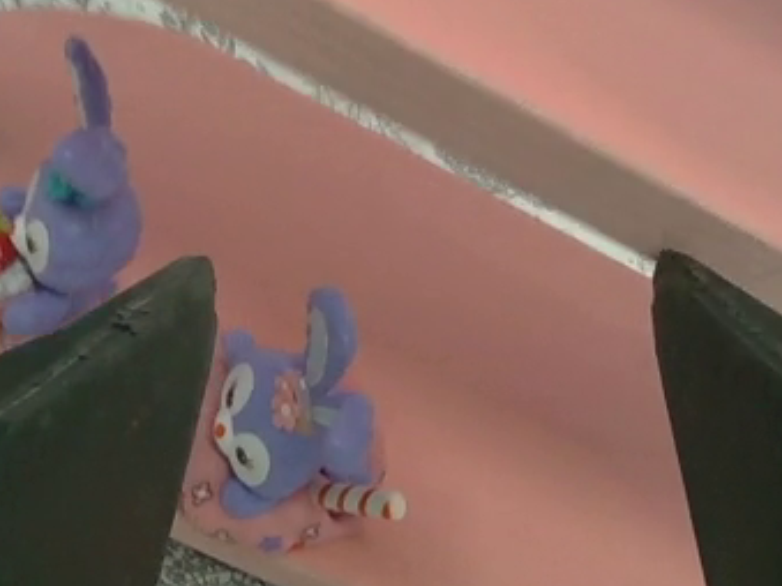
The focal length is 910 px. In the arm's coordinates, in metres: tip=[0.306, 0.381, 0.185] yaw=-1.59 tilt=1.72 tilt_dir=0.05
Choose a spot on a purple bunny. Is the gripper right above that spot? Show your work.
Purple bunny: at (79, 218)
Where the gripper would land: (323, 442)
Error right in the picture ≈ -0.062 m
Error up in the picture ≈ 0.057 m
Picture right, in the arm's axes = (cos(yaw), sin(yaw)) = (cos(-1.59), sin(-1.59)) = (-0.019, -1.000)
Picture up, in the arm's axes = (-sin(yaw), cos(yaw)) = (1.000, -0.019)
Move = error right × picture right + error up × picture up = -0.062 × (-0.019, -1.000) + 0.057 × (1.000, -0.019) = (0.058, 0.061) m
New position = tip + move = (0.306, 0.381) + (0.058, 0.061) = (0.364, 0.442) m
Distance to move = √(0.058² + 0.061²) = 0.084 m
Lined up (within 0.02 m)? 0.084 ≥ 0.02, so no
